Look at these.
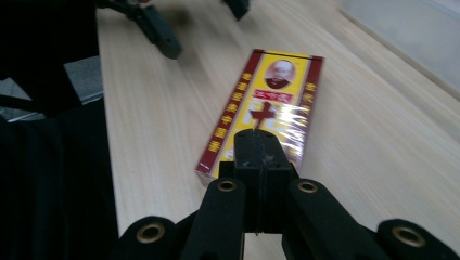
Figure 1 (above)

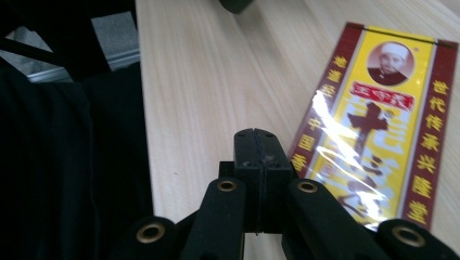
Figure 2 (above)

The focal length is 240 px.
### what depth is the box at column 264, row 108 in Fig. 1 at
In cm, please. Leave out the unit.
16.1

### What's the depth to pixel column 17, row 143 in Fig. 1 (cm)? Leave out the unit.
23.8

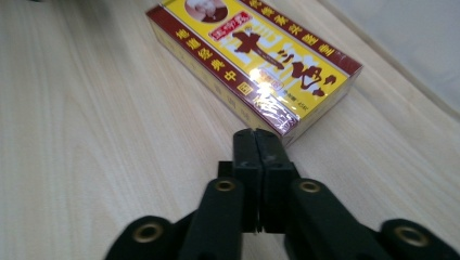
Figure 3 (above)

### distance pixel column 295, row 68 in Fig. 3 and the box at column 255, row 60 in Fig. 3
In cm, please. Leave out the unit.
2.1

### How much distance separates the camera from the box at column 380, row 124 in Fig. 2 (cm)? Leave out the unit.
10.8

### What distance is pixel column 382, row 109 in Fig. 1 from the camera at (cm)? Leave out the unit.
17.7

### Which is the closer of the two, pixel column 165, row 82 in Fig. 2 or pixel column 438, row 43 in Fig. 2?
pixel column 438, row 43 in Fig. 2

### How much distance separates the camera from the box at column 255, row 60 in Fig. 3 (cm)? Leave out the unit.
12.3

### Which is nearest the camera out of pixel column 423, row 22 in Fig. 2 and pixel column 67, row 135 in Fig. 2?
pixel column 423, row 22 in Fig. 2

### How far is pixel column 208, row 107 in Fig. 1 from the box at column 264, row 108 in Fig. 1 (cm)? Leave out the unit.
5.7

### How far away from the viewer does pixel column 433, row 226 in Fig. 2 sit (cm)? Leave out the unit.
10.7

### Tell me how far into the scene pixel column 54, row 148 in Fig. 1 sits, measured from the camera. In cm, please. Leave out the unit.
25.1

